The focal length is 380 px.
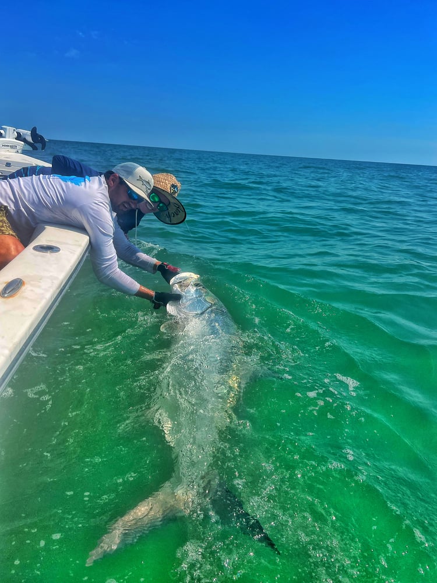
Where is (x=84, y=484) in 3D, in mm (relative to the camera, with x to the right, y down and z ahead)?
(-934, 1344, 2641)

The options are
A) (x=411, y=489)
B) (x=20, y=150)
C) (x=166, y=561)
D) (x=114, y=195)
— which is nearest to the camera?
(x=166, y=561)

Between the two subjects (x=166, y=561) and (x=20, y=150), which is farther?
(x=20, y=150)

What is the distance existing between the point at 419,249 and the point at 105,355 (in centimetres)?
812

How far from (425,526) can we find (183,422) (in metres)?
1.90

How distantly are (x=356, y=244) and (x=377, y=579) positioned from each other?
8.13 meters

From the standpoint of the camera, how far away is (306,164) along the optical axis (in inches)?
2383

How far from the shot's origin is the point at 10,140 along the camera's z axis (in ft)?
30.2

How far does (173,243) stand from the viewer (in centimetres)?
859

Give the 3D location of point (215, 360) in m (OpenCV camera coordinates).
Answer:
(-0.03, 0.72, 3.93)

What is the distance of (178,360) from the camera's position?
4008 millimetres

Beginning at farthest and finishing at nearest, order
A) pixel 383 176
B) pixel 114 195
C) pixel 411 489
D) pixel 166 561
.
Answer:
pixel 383 176 > pixel 114 195 > pixel 411 489 > pixel 166 561

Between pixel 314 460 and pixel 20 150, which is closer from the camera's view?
pixel 314 460

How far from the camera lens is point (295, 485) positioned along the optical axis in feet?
9.05

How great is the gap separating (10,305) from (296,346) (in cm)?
322

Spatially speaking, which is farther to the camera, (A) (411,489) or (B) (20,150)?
(B) (20,150)

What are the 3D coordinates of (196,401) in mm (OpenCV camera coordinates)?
(-200, 1013, 3471)

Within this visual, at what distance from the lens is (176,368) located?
3881 millimetres

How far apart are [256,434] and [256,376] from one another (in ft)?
2.55

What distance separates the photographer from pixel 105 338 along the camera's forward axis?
4391 millimetres

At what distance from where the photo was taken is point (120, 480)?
2.71 meters

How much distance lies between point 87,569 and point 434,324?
17.0 feet

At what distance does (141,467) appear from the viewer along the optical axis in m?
2.83
